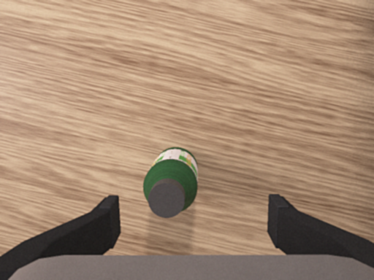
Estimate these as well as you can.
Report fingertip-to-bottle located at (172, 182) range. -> 69 mm
